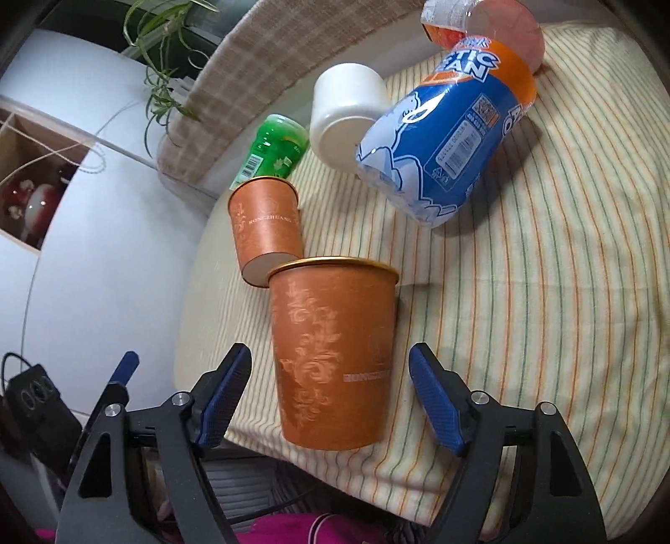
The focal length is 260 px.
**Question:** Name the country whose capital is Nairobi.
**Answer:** Kenya

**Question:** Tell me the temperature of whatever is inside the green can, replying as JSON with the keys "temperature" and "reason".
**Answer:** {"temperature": null, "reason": "The photo can't show how warm or cold the can's contents are."}

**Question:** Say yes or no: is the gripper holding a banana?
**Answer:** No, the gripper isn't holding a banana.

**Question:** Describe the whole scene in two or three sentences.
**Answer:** Two copper-orange cups of different sizes, a green can, a white container and plastic-wrapped bottles or packages rest on a striped cloth. The dark jaws of a gripper with blue pads reach in from the bottom of the view. White cabinet-like surfaces, a checked cloth and a trailing green plant are visible toward the upper left.

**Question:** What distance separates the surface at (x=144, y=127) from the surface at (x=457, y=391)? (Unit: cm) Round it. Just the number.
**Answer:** 79

